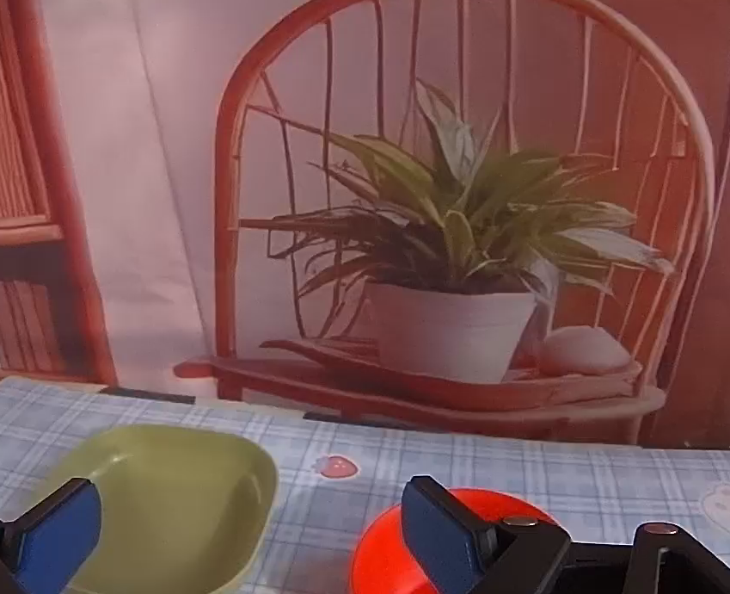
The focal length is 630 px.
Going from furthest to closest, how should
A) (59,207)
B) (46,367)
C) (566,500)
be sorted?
(46,367) → (59,207) → (566,500)

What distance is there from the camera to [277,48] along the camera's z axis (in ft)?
1.504

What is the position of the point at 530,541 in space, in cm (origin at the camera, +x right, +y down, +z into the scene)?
(2.5, 3.5, 8.7)

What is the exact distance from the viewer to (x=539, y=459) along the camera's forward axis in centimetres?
45.0

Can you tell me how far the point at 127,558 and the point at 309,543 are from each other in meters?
0.114

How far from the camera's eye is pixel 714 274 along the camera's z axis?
1.669 ft

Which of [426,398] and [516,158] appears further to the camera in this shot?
[426,398]

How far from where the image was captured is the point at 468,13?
43.1 cm

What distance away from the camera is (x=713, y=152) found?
454 mm

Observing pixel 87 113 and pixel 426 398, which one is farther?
pixel 426 398

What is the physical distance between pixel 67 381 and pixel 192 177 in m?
0.277

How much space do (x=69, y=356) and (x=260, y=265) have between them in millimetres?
239

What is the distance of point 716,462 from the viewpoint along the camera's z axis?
0.437 metres

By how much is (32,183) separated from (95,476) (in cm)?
29.2

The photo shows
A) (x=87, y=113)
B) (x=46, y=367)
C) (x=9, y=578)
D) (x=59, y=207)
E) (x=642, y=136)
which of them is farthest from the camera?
(x=46, y=367)

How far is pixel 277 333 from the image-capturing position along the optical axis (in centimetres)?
58.4

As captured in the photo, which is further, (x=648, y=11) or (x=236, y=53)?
(x=236, y=53)

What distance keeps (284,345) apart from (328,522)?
0.738 ft

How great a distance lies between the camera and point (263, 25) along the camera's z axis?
1.481ft

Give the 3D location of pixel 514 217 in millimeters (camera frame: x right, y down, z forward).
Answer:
(120, -63, 501)

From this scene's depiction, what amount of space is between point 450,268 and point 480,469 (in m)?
0.167

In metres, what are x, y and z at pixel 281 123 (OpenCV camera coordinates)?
(-0.062, -0.135, 0.488)

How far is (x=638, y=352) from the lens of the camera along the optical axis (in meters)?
0.556
